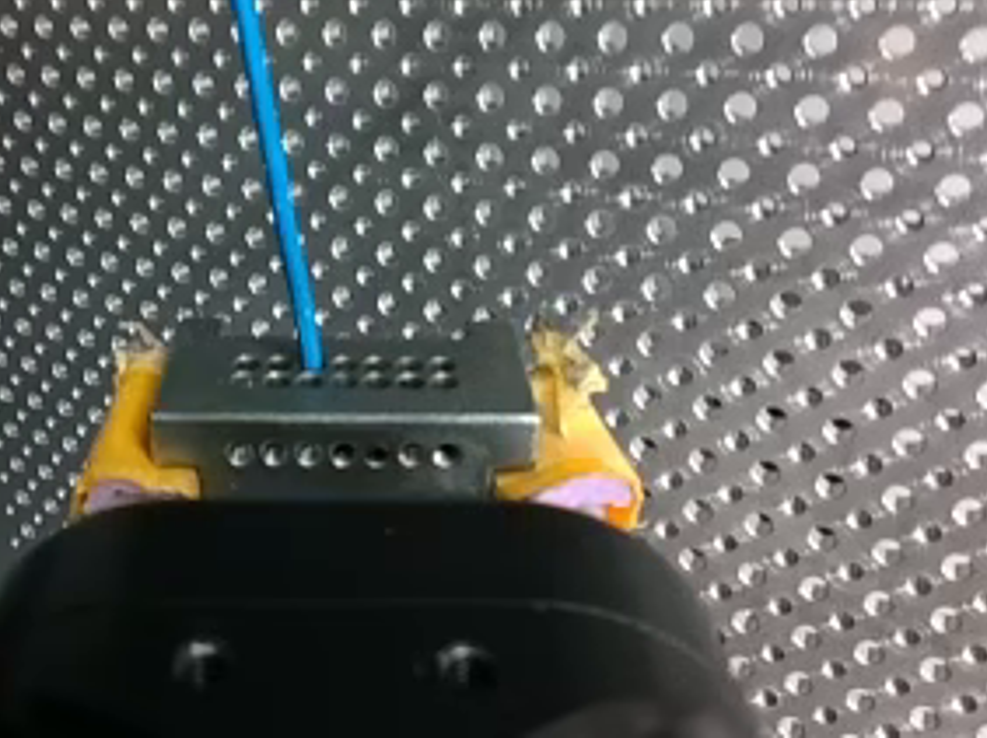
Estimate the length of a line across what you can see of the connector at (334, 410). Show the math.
Physical size ≈ 4.3 cm
Endpoints: (155, 410), (533, 410)
Size in pixels = 533 - 155 = 378 px
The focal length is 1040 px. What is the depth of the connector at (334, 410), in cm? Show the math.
Distance from the camera = focal length * physical size / size in pixels = 1040 * 4.3 / 378 = 11.8 cm
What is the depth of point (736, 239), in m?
0.334
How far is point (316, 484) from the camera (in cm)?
12.0
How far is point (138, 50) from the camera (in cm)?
42.4
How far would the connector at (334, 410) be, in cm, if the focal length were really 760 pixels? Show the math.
Distance from the camera = focal length * physical size / size in pixels = 760 * 4.3 / 378 = 8.6 cm
